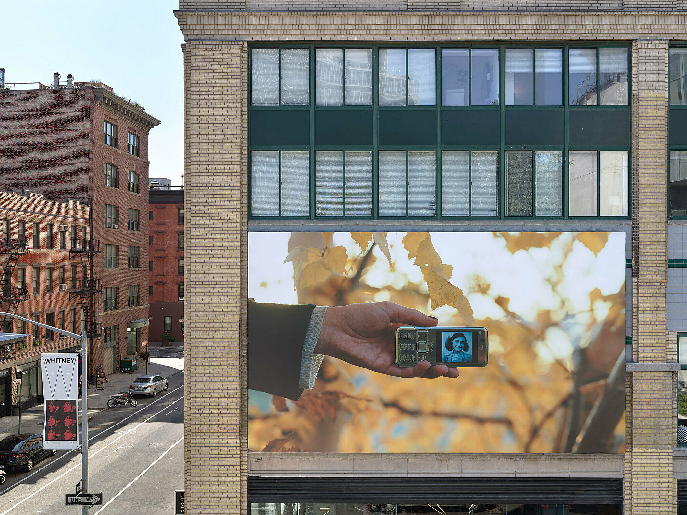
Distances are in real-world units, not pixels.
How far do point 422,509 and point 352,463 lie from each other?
8.46 ft

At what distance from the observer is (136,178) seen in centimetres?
4807

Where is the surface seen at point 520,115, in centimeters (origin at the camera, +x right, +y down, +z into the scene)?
(537, -432, 1398)

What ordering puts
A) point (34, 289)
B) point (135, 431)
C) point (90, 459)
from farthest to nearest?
1. point (34, 289)
2. point (135, 431)
3. point (90, 459)

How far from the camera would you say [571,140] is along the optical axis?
14.0 meters

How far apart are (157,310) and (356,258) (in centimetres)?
5537

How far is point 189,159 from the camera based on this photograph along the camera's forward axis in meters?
13.6

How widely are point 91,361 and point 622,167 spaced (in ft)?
138

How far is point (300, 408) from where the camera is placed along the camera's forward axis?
13.4 meters

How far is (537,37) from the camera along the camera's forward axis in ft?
45.6

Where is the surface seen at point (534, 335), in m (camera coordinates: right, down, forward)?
(5.63, 2.30, 13.58)

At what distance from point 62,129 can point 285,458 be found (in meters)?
38.6

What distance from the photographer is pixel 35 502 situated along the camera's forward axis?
19746 millimetres

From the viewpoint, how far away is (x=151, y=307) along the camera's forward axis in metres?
62.3

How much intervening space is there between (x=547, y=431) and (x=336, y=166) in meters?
10.0

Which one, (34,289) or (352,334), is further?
(34,289)

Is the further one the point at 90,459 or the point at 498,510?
the point at 90,459

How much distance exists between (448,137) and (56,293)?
3542 cm

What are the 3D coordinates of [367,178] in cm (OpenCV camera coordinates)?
(74, -239, 1402)

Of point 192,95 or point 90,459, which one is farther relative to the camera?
point 90,459

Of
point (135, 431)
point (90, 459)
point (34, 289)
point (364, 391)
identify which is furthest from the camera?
point (34, 289)

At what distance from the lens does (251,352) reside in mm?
13490

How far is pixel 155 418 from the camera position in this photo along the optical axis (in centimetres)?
3175
